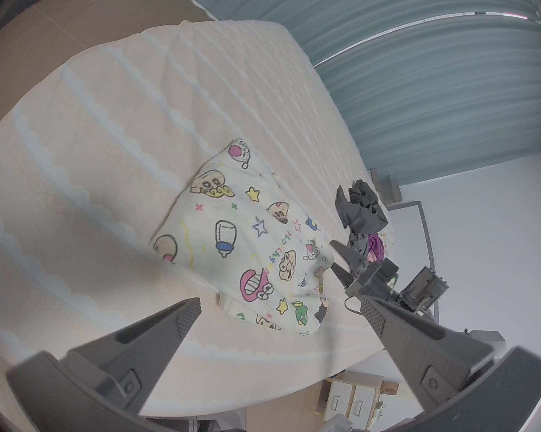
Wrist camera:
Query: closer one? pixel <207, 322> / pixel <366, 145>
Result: pixel <207, 322>
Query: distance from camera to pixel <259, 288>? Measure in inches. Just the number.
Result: 7.5
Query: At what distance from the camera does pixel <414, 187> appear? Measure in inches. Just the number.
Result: 64.0
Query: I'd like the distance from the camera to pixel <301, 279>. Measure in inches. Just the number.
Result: 11.0
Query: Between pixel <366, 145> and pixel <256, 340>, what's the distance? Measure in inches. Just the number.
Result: 73.5
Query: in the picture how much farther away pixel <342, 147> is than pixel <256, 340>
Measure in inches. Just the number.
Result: 23.8
